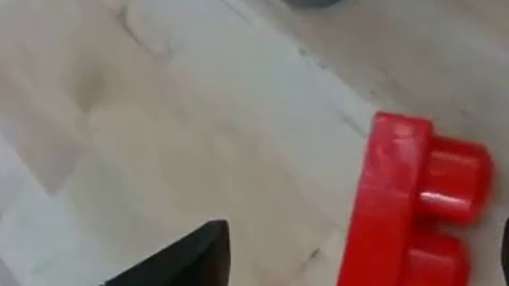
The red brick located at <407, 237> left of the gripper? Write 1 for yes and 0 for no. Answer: 0
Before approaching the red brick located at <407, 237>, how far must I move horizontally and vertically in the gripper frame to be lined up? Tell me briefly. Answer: Go 1.5 centimetres right and 2.2 centimetres down.
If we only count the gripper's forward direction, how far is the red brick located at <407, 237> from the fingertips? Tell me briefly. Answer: It's 3.9 centimetres.
